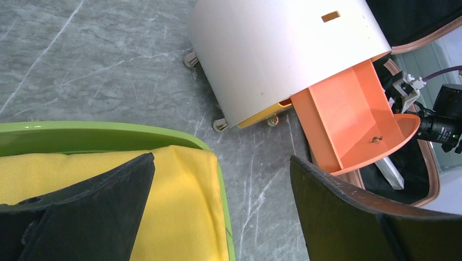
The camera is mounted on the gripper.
Looking at this frame, should the TCP go left to align with the yellow cloth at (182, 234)? Return a boolean.
true
